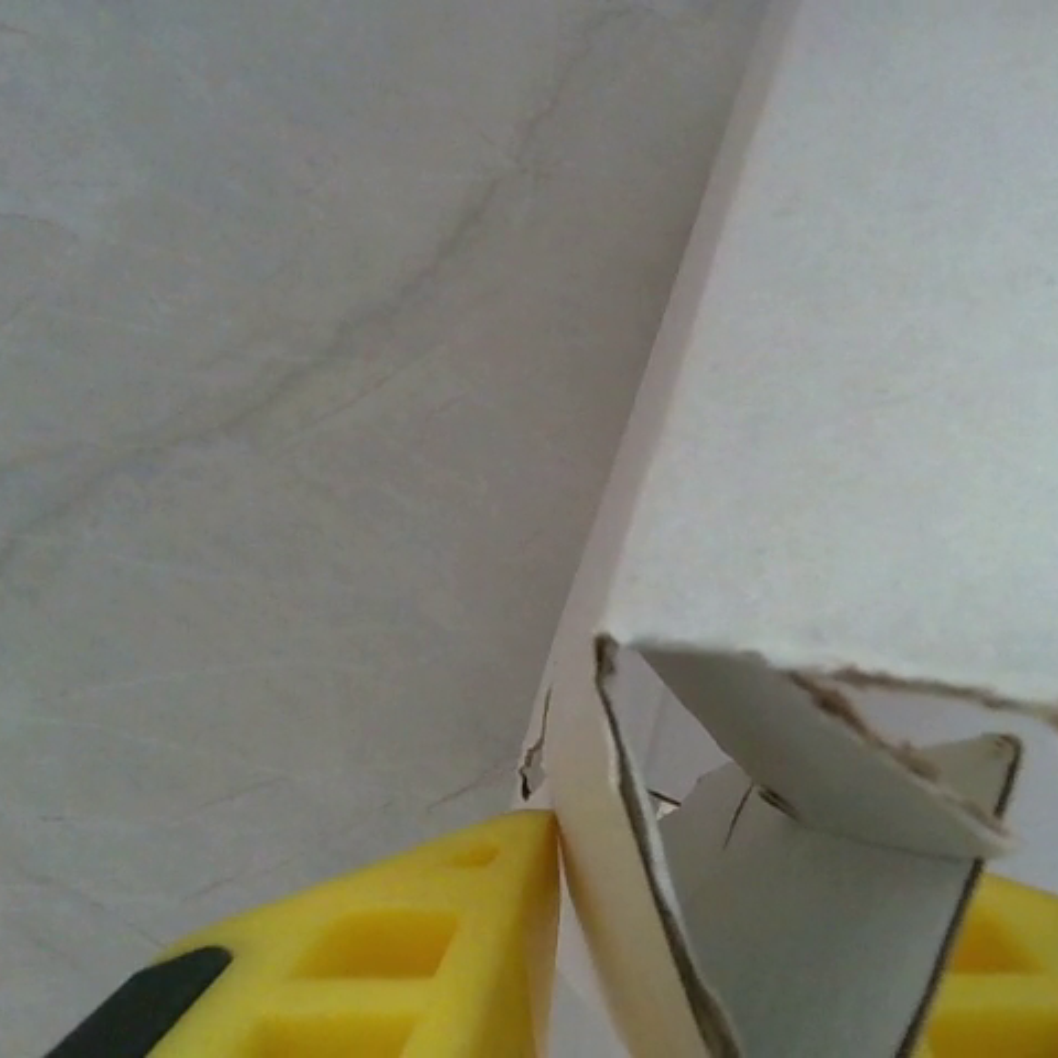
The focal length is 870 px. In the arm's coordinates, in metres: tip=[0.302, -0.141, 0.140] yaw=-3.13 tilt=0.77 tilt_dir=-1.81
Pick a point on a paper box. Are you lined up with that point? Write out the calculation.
Paper box: at (862, 534)
Spot straight below the gripper: (537, 822)
Error right in the image ≈ -0.003 m
Error up in the image ≈ 0.020 m
Image right, in the arm's axes = (cos(yaw), sin(yaw)) = (cos(-3.13), sin(-3.13)) = (-1.000, -0.012)
Image up, in the arm's axes = (-sin(yaw), cos(yaw)) = (0.012, -1.000)
Move = error right * image right + error up * image up = -0.003 * (-1.000, -0.012) + 0.020 * (0.012, -1.000) = (0.003, -0.020) m
Target = tip + move = (0.302, -0.141) + (0.003, -0.020) = (0.305, -0.161) m
Distance to move = sqrt(0.003^2 + (-0.020)^2) = 0.02022 m
Lined up (within 0.02 m)? 0.02022 >= 0.02, so no
